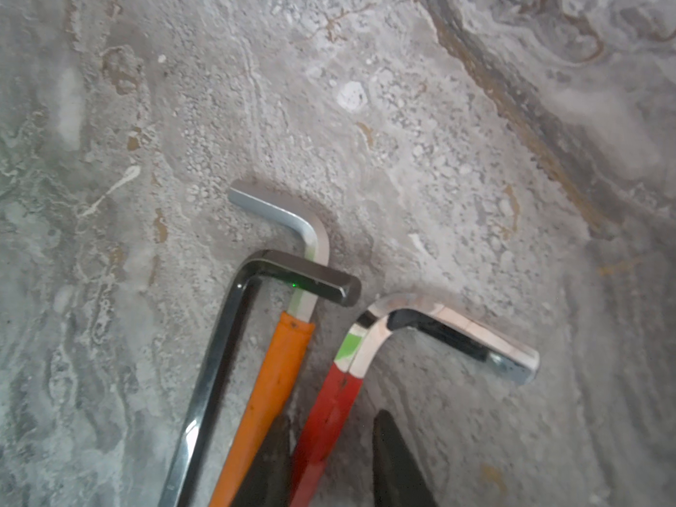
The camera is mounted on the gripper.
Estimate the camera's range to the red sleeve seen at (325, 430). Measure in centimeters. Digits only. 9.3
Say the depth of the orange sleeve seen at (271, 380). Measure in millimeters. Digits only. 97
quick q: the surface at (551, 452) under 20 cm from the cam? yep
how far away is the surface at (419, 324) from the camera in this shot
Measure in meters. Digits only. 0.101
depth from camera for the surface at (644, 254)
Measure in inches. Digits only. 3.9
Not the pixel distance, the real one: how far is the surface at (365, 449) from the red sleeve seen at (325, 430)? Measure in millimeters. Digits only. 19
